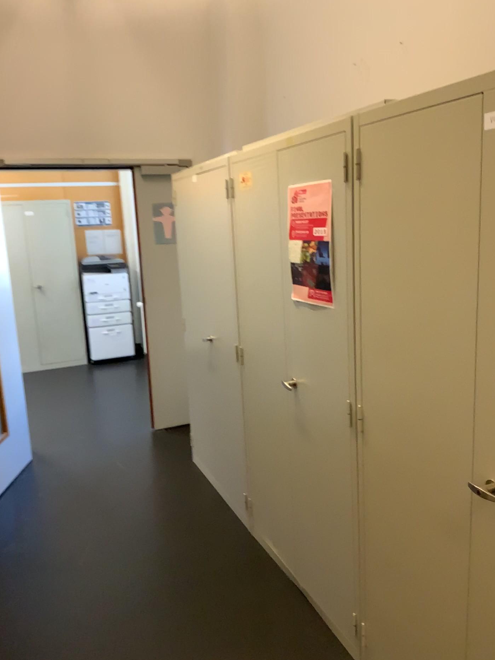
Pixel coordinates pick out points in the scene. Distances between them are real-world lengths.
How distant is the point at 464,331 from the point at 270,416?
4.33 feet

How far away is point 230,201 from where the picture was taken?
107 inches

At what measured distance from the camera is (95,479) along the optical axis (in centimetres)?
364

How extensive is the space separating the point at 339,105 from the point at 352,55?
266 millimetres

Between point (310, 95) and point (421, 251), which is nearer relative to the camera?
point (421, 251)

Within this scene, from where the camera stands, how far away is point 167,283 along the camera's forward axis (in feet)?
14.8

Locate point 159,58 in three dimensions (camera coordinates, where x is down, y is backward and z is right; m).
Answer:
(-1.94, -4.01, -0.63)

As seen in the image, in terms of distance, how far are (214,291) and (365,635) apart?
1.74 m

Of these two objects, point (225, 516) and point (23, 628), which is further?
point (225, 516)

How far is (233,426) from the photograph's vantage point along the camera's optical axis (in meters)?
3.03

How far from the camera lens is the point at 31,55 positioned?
369 cm

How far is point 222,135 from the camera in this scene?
4222 millimetres

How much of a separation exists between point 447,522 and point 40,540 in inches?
89.3

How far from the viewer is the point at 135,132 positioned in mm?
4037

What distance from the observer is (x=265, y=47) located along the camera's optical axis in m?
3.81

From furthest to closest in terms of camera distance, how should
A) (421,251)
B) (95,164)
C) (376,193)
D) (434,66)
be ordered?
(95,164) > (434,66) > (376,193) > (421,251)

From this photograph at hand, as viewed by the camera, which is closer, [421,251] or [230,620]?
[421,251]

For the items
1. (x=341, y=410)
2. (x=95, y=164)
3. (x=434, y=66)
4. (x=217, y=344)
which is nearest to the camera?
(x=341, y=410)

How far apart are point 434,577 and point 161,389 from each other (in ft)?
10.5

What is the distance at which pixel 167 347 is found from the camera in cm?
448

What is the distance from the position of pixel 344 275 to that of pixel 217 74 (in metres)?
2.93

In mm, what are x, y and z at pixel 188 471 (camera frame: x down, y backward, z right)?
(937, -3749, -391)

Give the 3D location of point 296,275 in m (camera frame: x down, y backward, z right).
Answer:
(-0.21, -2.15, 0.19)
